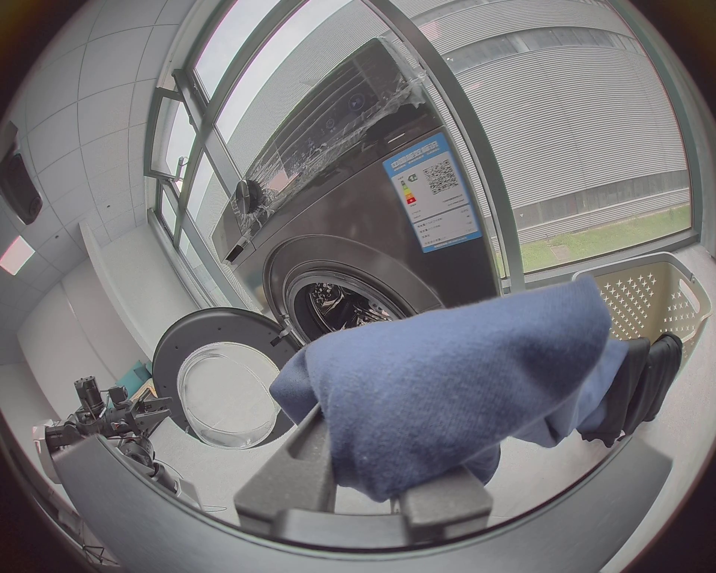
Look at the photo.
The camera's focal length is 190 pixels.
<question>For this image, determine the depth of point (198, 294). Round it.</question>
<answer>~305 cm.</answer>
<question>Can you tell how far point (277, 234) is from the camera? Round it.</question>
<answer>~31 cm.</answer>
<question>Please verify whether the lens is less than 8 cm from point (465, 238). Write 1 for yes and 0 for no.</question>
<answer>0</answer>
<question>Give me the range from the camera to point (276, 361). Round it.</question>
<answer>~49 cm.</answer>
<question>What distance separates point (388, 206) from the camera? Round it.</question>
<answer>~21 cm.</answer>
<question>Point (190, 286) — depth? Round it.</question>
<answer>~299 cm.</answer>
